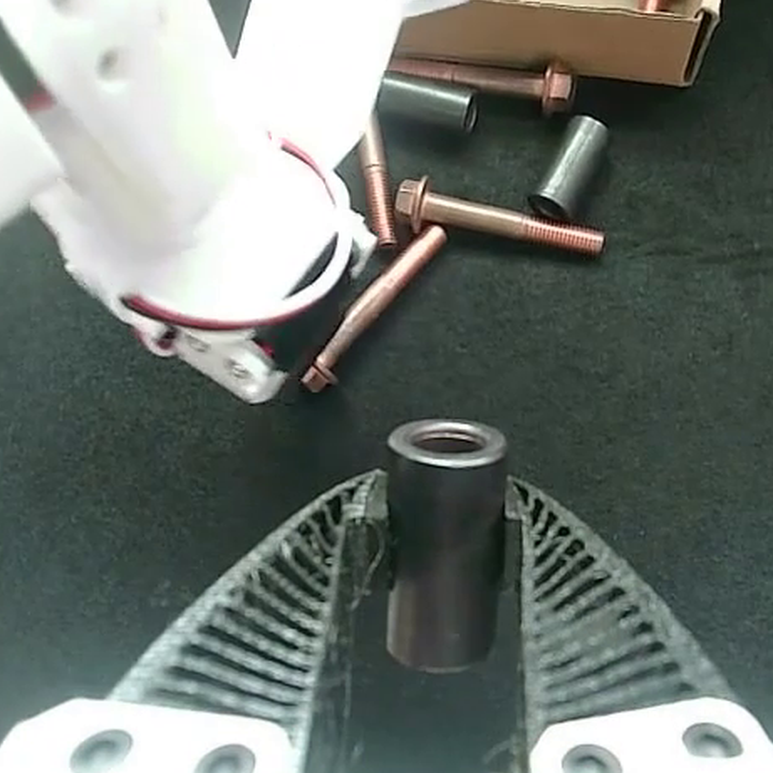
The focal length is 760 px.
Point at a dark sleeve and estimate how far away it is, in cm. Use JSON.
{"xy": [446, 559], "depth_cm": 11.8}
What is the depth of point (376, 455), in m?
0.272
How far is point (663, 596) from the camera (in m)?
0.245
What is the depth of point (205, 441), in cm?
28.3
